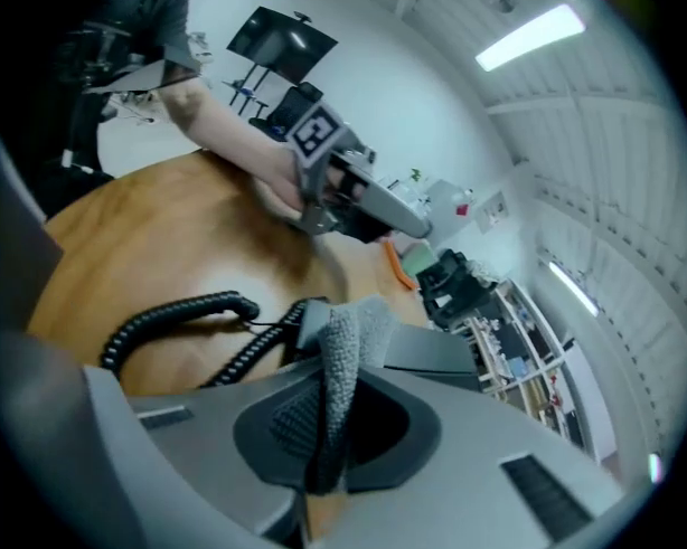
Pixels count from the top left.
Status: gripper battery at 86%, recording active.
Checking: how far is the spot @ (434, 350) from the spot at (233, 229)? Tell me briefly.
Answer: Around 23.3 centimetres, point to point.
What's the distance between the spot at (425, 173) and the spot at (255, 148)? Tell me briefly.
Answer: roughly 256.7 centimetres
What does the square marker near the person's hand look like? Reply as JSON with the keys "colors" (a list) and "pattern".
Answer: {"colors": ["black", "white"], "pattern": "blocky square marker"}
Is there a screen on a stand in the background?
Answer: Yes, a dark screen on a stand is in the background.
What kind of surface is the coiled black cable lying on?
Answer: A brown wooden tabletop
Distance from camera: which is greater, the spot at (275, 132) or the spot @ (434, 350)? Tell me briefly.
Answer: Probably the spot at (275, 132).
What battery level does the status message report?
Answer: The status message reports a gripper battery level of 86%.
